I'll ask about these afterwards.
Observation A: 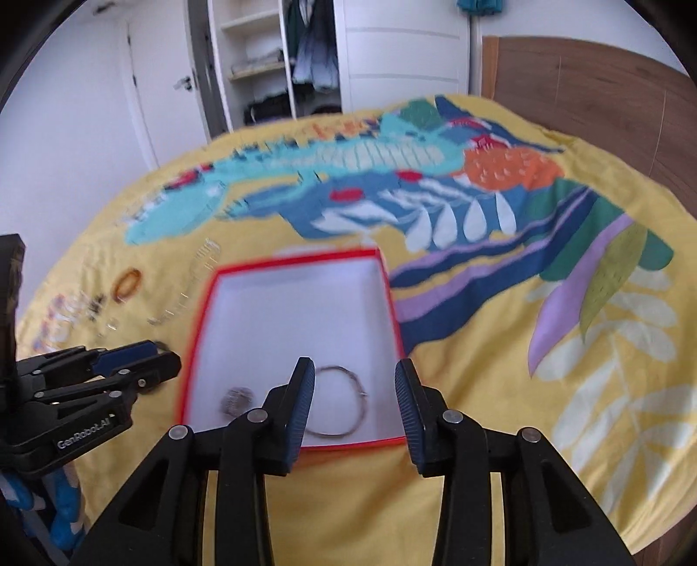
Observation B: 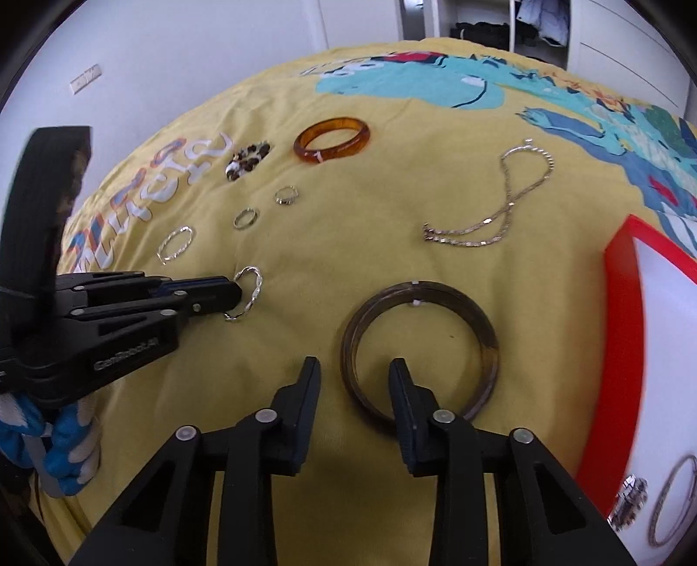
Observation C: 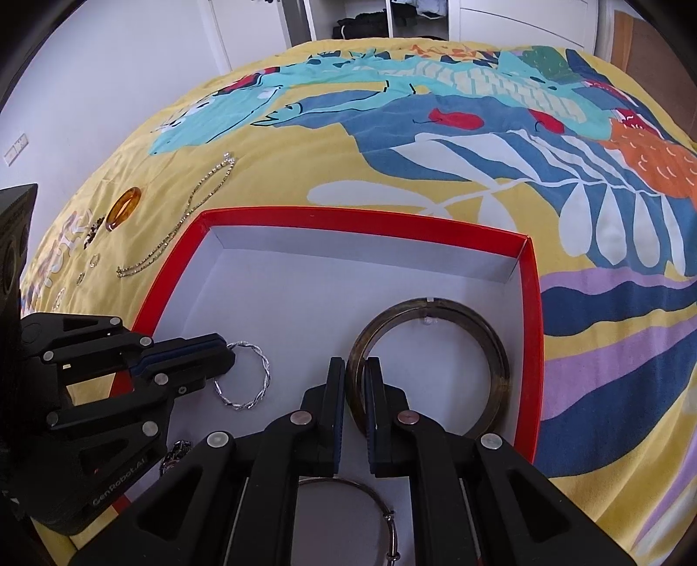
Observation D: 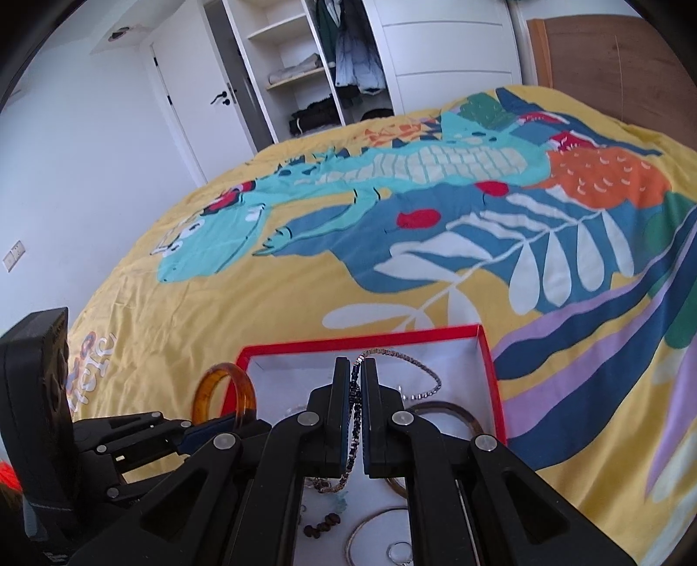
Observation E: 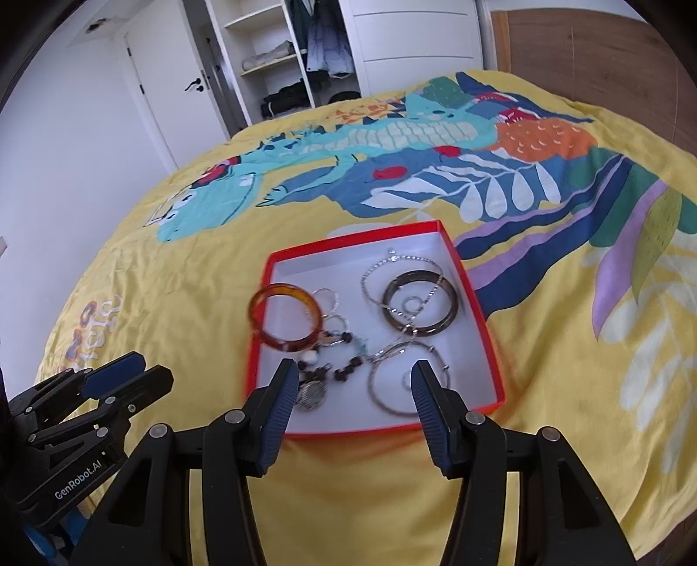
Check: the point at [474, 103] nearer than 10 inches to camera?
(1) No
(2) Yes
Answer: (1)
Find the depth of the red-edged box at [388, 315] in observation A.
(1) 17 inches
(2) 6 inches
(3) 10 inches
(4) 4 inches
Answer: (3)
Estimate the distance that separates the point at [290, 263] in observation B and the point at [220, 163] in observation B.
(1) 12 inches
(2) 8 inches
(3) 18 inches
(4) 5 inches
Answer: (2)
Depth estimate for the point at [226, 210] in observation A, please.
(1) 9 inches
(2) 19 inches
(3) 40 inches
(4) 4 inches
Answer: (2)
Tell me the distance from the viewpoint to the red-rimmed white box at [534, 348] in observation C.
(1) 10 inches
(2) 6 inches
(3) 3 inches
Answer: (3)
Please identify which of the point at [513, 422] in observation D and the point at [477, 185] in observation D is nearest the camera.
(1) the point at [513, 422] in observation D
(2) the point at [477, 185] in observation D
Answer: (1)
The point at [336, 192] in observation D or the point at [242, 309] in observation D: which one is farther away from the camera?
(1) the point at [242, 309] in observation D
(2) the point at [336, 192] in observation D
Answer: (2)
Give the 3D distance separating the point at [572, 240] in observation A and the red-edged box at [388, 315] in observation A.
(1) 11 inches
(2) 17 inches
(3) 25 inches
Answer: (1)
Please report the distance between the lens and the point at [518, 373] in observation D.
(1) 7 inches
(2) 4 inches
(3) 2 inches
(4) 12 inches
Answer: (1)
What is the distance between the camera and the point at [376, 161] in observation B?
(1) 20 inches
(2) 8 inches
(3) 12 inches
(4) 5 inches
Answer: (2)
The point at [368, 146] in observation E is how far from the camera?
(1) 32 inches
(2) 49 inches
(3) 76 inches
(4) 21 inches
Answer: (4)
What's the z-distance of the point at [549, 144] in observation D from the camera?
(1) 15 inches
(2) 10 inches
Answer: (1)
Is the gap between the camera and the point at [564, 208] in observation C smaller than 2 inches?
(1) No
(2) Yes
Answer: (1)
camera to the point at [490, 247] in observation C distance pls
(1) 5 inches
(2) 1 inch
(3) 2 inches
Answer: (1)
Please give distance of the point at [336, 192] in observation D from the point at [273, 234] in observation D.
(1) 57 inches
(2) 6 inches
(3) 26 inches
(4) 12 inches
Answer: (2)
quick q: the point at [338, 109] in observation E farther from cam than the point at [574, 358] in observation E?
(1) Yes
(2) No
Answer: (1)
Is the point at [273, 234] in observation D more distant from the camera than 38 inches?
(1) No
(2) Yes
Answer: (1)
